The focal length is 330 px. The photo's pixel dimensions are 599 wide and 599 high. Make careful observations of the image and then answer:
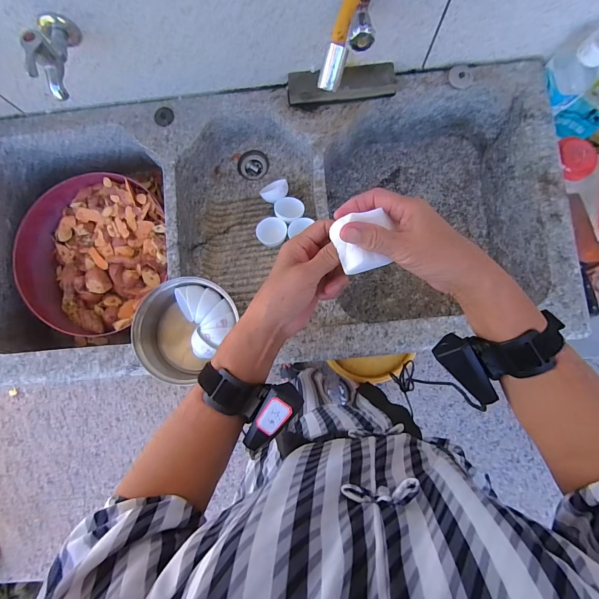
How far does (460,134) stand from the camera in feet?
2.589

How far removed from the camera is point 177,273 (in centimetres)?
62.6

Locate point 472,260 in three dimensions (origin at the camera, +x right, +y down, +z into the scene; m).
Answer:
(0.145, -0.033, 0.273)

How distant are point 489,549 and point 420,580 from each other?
1.75 inches

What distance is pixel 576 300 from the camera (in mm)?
573

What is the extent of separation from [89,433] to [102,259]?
3.257 feet

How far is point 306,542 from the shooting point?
0.670ft

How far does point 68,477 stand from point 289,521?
1.596 metres

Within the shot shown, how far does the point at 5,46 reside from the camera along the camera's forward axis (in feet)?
1.709

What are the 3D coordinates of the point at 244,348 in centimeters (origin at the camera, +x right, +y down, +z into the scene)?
(-5.3, 4.7, 32.1)

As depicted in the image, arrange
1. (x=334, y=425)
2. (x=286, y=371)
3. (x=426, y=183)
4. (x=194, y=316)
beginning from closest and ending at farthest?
(x=334, y=425) → (x=194, y=316) → (x=426, y=183) → (x=286, y=371)

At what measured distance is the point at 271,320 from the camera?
318 mm

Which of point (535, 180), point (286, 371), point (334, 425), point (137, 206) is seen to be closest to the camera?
point (334, 425)

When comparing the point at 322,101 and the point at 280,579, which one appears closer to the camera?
the point at 280,579

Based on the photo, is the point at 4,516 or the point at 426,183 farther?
the point at 4,516

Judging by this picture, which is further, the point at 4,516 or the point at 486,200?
the point at 4,516

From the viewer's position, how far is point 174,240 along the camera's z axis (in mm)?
626

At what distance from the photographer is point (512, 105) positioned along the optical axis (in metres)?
0.637

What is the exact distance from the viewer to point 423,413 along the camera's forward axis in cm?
128.3

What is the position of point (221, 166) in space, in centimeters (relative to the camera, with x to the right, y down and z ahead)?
(-17.3, -30.0, 73.2)

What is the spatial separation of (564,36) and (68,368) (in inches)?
43.23

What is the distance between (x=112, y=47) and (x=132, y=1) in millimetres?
99

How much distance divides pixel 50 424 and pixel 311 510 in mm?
1591
